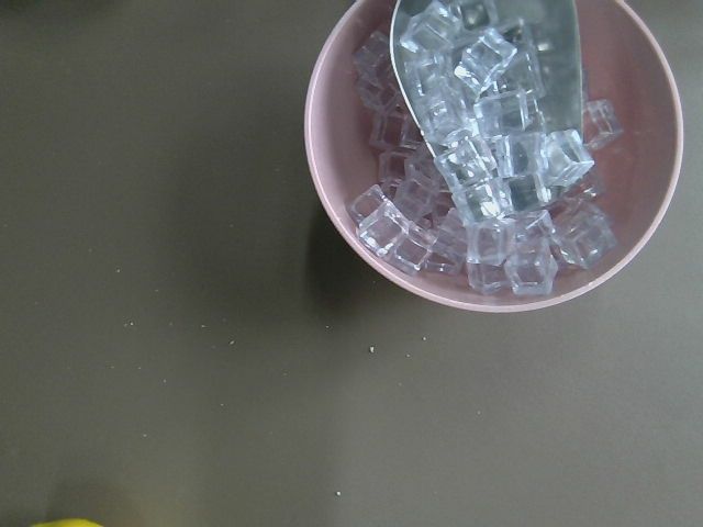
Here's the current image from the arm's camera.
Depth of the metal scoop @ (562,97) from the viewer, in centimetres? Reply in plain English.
The range from the camera to the metal scoop @ (562,97) is 27.8 centimetres.
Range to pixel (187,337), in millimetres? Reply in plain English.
From the lens, pixel (187,337) is about 360 millimetres away.
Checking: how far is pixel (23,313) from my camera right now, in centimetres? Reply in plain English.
Pixel (23,313) sits 36.6 centimetres from the camera.
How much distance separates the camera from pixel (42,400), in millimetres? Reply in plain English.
The depth of pixel (42,400) is 359 millimetres.
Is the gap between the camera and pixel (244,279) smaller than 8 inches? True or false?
false
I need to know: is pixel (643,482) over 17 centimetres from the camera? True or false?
true
